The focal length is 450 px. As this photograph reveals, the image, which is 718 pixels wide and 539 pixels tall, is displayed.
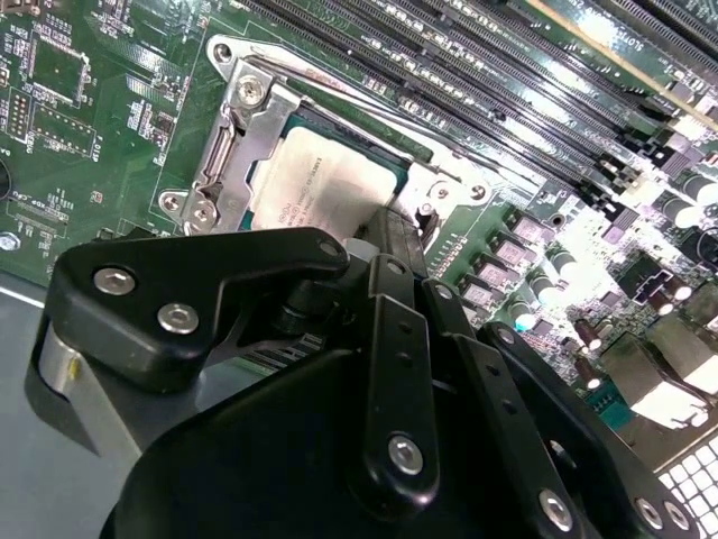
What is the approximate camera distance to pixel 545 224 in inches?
6.39

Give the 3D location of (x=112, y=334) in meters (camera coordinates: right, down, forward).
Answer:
(-0.038, 0.011, 0.068)

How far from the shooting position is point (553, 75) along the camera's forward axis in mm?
134

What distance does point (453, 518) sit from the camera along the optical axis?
6.7cm

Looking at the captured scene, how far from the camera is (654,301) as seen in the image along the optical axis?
0.549 ft

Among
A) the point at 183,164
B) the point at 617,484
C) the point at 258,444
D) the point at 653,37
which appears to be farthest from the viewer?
the point at 183,164

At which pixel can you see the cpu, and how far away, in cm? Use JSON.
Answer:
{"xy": [320, 181], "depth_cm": 14.8}

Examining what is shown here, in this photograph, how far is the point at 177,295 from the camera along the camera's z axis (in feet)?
0.25

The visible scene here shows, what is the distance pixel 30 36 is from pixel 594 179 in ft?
0.61

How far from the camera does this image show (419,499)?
2.39 inches

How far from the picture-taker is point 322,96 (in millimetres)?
140

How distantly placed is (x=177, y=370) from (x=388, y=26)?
111 millimetres

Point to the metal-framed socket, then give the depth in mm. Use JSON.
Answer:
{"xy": [230, 142], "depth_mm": 145}

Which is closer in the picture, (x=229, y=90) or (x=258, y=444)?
(x=258, y=444)

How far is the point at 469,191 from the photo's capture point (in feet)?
0.51

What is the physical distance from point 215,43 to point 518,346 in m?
0.13

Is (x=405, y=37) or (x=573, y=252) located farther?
(x=573, y=252)

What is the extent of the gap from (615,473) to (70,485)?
25.1 centimetres

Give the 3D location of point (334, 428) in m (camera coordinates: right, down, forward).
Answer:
(-0.004, 0.027, 0.073)
